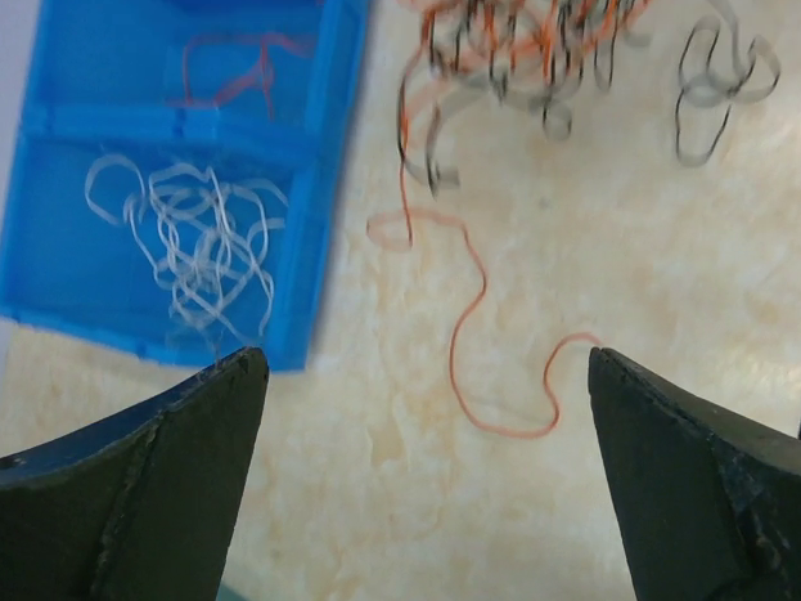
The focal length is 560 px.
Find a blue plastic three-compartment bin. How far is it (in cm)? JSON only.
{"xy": [118, 28], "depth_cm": 46.6}
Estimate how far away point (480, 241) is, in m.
0.383
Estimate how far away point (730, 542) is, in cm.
7.8
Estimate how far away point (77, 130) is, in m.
0.392
